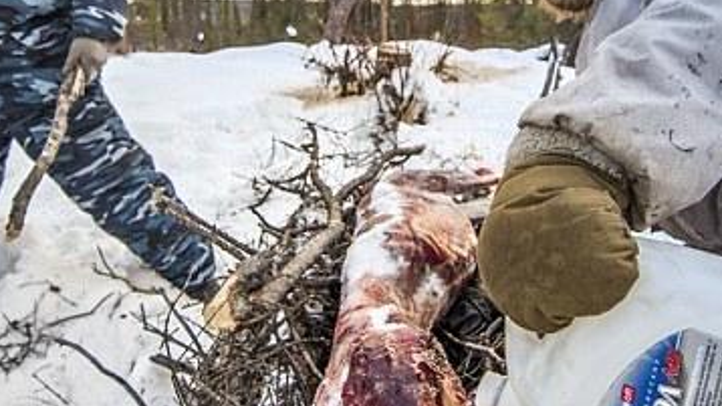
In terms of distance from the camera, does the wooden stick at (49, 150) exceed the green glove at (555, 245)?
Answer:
yes
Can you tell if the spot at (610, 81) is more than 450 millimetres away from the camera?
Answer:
yes
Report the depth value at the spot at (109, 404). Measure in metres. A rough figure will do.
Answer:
roughly 1.90 metres
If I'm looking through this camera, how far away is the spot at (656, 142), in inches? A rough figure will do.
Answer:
roughly 34 inches
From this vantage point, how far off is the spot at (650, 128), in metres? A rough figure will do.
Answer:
roughly 0.88 metres
